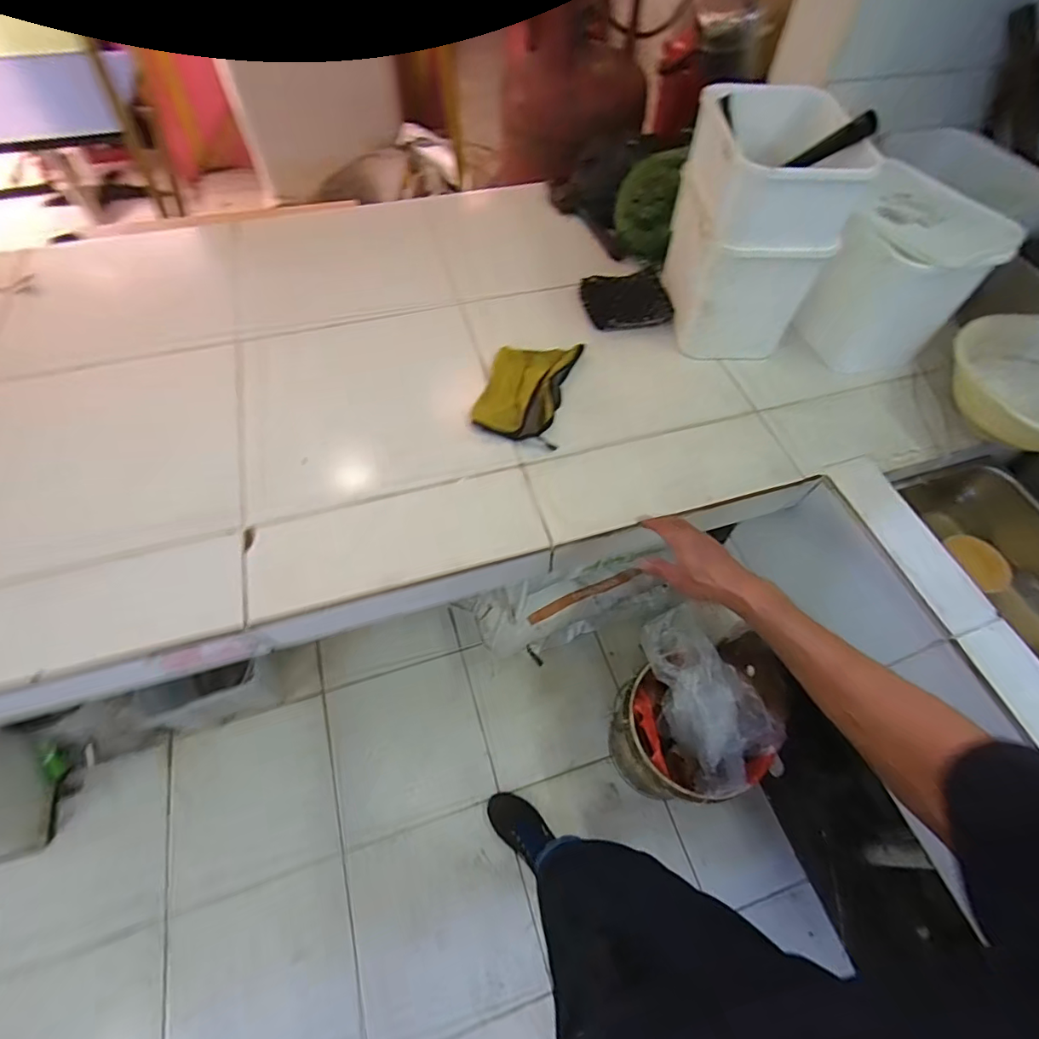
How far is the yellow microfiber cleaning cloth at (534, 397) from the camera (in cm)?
85.5
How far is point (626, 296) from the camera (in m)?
0.955
